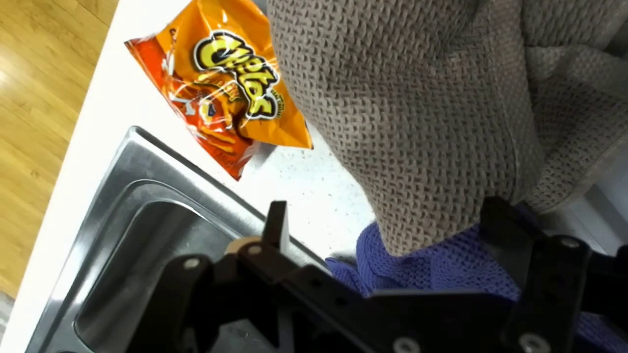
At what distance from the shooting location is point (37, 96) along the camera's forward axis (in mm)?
1456

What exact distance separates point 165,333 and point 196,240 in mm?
469

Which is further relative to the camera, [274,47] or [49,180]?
[49,180]

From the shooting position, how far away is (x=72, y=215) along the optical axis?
0.375 meters

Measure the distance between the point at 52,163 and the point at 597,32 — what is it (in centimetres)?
195.3

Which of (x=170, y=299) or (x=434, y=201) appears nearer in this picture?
(x=170, y=299)

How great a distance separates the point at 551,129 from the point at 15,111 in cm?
195.0

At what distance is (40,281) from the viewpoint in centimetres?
45.2

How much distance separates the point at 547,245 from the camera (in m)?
0.107

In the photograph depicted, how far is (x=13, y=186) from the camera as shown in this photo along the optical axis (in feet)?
5.740

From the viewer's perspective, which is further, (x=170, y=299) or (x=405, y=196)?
(x=405, y=196)

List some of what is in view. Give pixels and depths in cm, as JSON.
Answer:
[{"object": "purple cloth", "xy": [441, 267], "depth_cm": 23.3}]

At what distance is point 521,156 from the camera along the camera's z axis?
163mm

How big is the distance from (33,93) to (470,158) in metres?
1.804

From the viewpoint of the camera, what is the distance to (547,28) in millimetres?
181

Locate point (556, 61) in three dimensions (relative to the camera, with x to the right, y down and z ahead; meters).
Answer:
(0.119, -0.055, 0.178)

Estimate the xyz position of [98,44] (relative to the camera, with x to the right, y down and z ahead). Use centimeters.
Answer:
(-77.6, -45.3, 126.9)

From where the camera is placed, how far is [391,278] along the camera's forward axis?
0.269 m
